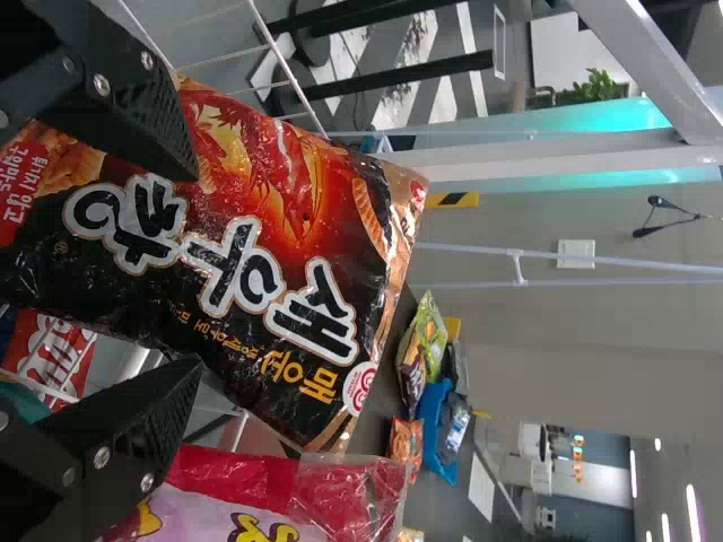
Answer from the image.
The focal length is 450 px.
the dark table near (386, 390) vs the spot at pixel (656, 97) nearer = The spot at pixel (656, 97)
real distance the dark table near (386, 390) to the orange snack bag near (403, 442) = 0.14m
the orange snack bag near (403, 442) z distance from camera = 1.10m
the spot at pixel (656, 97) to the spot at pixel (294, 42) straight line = 2.13m
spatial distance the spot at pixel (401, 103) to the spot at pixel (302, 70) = 1.37m
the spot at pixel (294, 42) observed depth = 2.04m
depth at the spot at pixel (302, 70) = 2.13m
